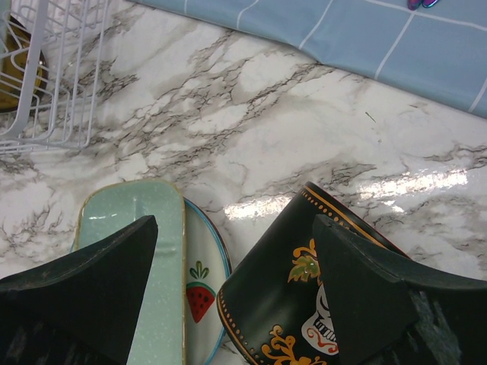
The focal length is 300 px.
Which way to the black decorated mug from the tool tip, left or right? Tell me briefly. right
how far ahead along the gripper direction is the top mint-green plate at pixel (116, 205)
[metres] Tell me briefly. 0.11 m forward.
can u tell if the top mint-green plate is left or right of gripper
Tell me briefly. Left!
